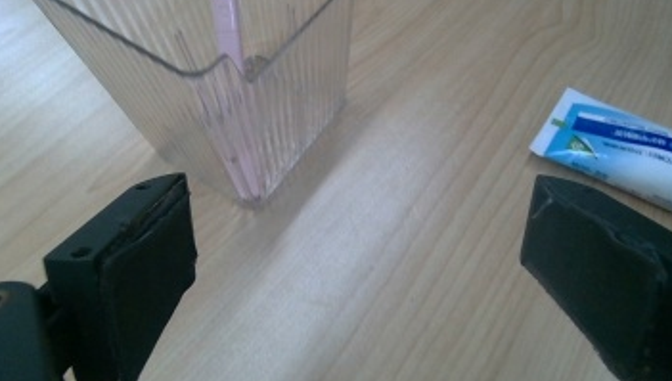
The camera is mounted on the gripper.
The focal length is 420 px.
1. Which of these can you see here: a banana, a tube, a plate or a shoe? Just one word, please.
Tube
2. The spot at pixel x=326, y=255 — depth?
8.5 in
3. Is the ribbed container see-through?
Yes, the ribbed container is see-through.
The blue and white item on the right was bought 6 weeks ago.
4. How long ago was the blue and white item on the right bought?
It was bought 6 weeks ago.
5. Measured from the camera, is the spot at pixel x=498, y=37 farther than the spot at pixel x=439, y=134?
yep
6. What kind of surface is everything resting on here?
Everything is resting on a light wood-grain surface.
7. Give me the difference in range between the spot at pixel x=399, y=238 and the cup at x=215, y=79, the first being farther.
3.0 in
